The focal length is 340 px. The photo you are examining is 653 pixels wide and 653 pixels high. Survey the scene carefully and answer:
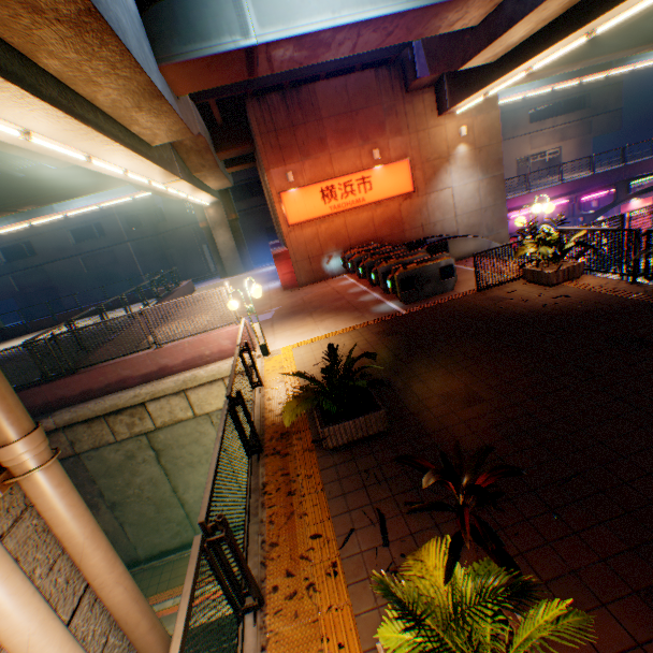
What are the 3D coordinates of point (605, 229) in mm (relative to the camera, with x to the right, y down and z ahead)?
(7074, -2460, 8771)

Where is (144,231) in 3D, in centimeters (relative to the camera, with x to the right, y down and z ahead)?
(-2106, -1098, 3987)

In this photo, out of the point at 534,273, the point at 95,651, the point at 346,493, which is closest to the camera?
the point at 95,651

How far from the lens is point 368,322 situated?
10.4 metres

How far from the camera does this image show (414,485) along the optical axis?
14.3 ft

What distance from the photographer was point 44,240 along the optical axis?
37.0 meters

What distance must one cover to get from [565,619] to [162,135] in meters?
13.3

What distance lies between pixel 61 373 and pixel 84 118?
682 cm

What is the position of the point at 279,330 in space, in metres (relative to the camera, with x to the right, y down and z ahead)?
(-1.63, 0.14, 12.04)

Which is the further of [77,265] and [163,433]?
[77,265]

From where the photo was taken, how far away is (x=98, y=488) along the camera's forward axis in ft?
35.3

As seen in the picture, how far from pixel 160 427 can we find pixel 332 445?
24.6 ft

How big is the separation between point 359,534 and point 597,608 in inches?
84.9

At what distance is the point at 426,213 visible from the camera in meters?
18.4

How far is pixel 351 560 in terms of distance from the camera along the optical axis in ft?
12.0

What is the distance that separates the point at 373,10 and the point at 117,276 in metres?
39.3

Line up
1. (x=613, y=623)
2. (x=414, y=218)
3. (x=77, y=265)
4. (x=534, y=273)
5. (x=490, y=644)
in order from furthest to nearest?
(x=77, y=265) > (x=414, y=218) > (x=534, y=273) > (x=613, y=623) > (x=490, y=644)

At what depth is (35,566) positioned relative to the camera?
2112 millimetres

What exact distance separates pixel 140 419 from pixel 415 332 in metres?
8.46

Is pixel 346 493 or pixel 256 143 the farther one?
pixel 256 143

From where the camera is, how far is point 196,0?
8242 millimetres

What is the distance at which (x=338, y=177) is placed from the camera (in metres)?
16.9

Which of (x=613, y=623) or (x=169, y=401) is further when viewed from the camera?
(x=169, y=401)
